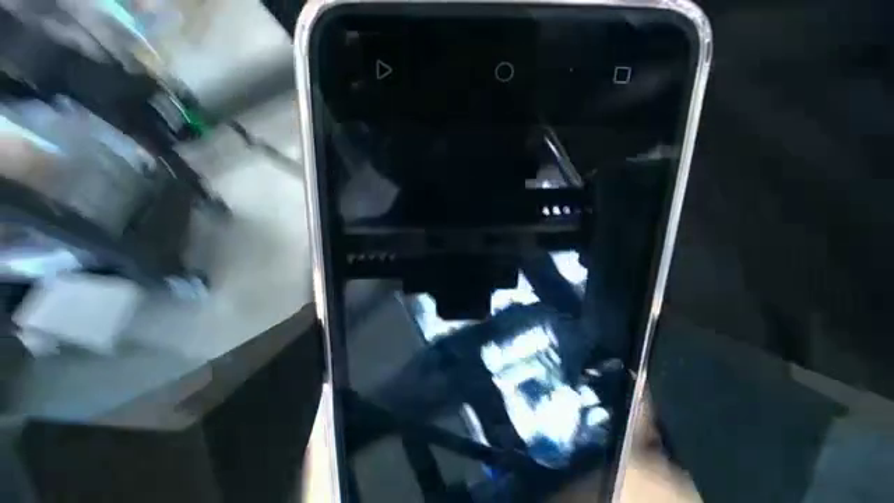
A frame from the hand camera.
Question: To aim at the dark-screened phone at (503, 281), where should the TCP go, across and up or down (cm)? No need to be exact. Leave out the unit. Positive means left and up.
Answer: +0, +2

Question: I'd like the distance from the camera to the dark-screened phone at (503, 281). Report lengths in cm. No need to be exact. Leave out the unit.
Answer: 9

